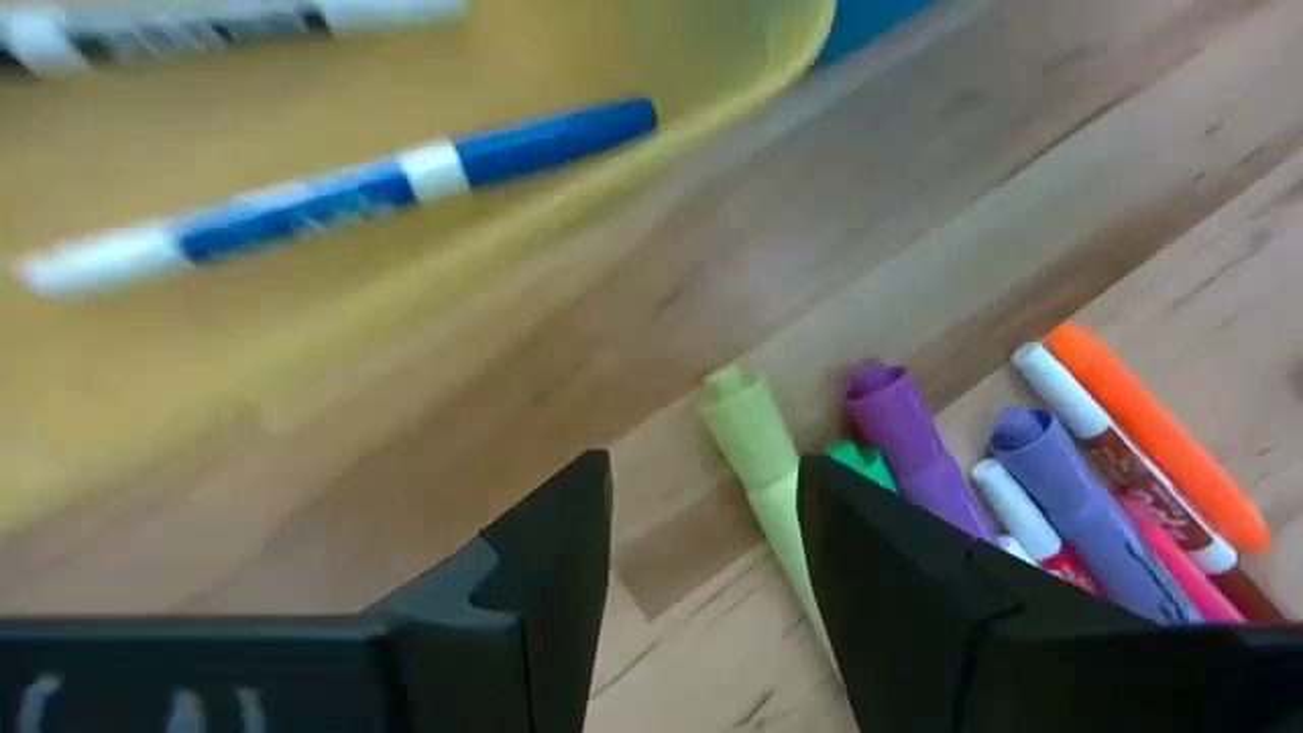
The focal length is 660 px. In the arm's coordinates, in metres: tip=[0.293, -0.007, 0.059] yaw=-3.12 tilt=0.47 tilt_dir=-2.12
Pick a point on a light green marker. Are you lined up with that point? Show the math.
Light green marker: pixel (752, 453)
Spot straight below the gripper: (652, 467)
Error right in the picture ≈ 0.018 m
Error up in the picture ≈ 0.004 m
Picture right, in the arm's axes = (cos(yaw), sin(yaw)) = (cos(-3.12), sin(-3.12)) = (-1.000, -0.022)
Picture up, in the arm's axes = (-sin(yaw), cos(yaw)) = (0.022, -1.000)
Move = error right × picture right + error up × picture up = 0.018 × (-1.000, -0.022) + 0.004 × (0.022, -1.000) = (-0.018, -0.004) m
New position = tip + move = (0.293, -0.007) + (-0.018, -0.004) = (0.275, -0.011) m
Length of the move = √((-0.018)² + (-0.004)²) = 0.018 m
Lined up (within 0.02 m)? 0.018 < 0.02, so yes
